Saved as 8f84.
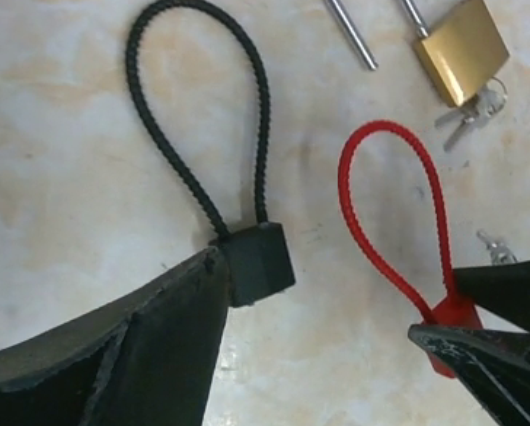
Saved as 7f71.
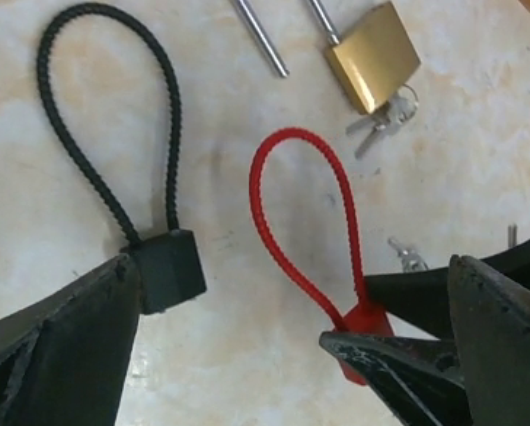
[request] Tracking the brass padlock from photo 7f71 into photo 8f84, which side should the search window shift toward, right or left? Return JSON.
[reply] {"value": "right"}
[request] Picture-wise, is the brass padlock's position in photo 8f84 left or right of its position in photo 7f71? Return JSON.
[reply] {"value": "right"}
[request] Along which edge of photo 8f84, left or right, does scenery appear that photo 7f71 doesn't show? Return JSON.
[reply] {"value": "left"}
